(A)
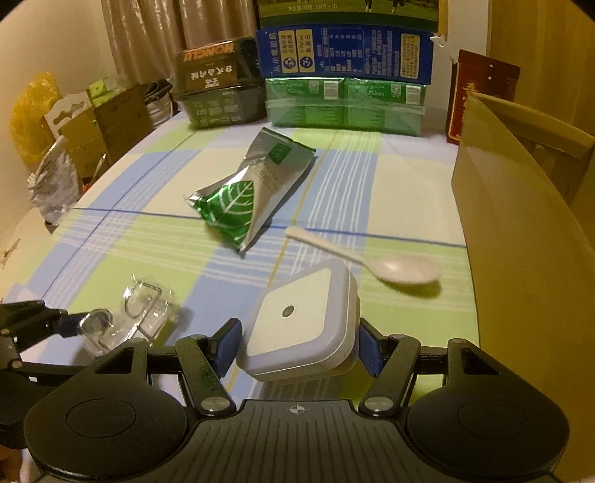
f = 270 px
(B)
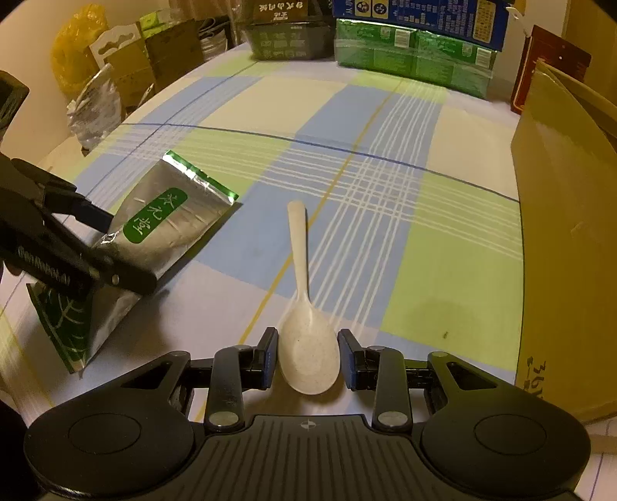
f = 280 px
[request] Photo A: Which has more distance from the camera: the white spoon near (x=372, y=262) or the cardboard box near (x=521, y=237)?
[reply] The white spoon
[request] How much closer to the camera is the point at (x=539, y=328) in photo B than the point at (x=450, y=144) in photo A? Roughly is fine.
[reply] 25 cm
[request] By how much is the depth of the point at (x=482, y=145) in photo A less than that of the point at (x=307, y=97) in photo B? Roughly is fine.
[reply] 15 cm
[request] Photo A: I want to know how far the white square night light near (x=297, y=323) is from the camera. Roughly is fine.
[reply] 11 cm
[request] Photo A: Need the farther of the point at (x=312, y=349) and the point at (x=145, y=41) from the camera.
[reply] The point at (x=145, y=41)
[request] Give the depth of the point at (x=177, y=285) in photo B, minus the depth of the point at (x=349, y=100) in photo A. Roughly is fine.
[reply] -18 cm
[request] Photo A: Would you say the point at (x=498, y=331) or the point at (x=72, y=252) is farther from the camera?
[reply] The point at (x=72, y=252)
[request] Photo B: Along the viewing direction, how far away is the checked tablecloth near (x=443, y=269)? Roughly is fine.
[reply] 19 cm
